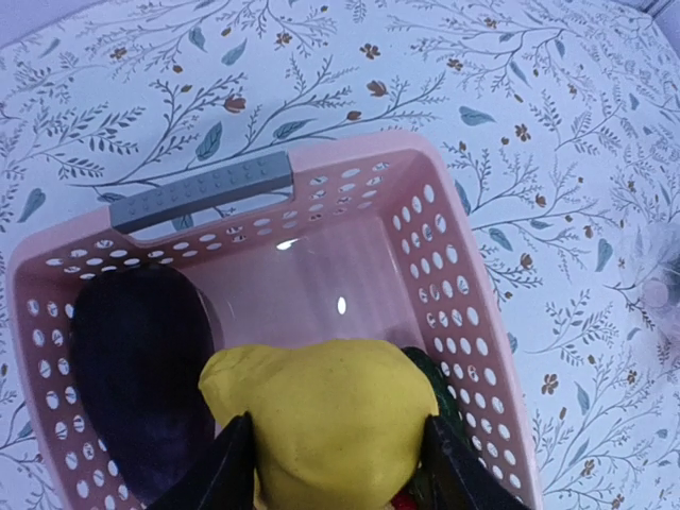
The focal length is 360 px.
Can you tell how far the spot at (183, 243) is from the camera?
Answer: 6.9 in
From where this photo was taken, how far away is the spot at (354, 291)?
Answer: 8.6 in
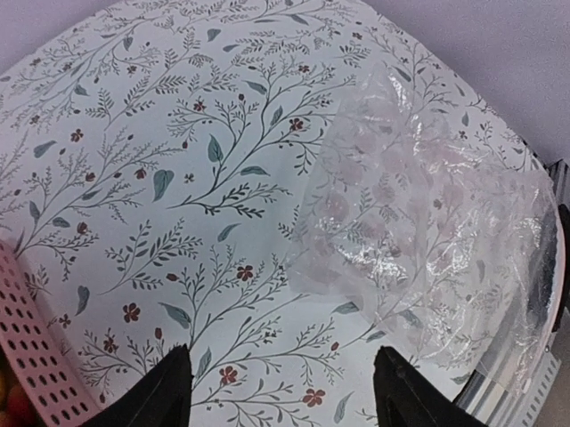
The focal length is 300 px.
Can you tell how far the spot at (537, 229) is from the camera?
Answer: 12.5 in
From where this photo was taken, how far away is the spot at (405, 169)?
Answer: 12.3 in
